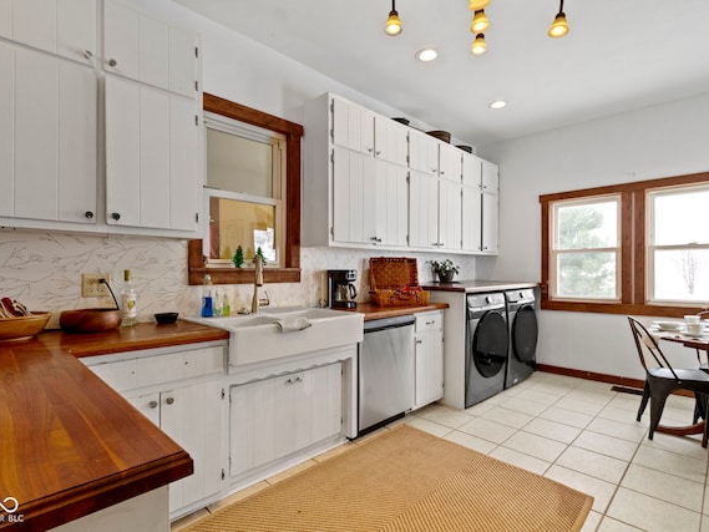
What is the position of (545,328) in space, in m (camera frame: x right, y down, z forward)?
(2.30, 0.75, 4.55)

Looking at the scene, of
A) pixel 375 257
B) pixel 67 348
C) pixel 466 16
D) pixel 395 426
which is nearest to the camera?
pixel 67 348

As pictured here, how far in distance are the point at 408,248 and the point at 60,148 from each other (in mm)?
2612

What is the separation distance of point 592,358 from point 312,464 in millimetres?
3398

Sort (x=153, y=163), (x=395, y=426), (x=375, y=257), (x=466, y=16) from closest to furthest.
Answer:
(x=153, y=163) → (x=466, y=16) → (x=395, y=426) → (x=375, y=257)

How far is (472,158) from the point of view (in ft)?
14.5

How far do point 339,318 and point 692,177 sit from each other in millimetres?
3695

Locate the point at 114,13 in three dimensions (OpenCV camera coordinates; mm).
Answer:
(-1161, -1222, 1882)

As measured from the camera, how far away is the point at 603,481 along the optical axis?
2238 millimetres

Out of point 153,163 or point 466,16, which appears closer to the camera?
point 153,163

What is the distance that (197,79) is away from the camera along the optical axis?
7.17 feet

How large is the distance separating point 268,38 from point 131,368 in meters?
2.36

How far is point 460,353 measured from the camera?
3404mm

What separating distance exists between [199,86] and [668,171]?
4.26 metres

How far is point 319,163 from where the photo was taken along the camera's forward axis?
2.99 m

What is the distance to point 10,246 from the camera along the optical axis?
75.2 inches

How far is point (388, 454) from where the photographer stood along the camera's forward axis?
8.46ft

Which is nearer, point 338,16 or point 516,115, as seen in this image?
point 338,16

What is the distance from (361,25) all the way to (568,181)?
10.0ft

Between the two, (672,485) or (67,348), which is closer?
(67,348)

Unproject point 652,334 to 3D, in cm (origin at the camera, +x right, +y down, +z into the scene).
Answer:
(215, 50, 270)

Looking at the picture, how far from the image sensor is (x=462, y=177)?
4260 mm

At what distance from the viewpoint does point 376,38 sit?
8.89 feet
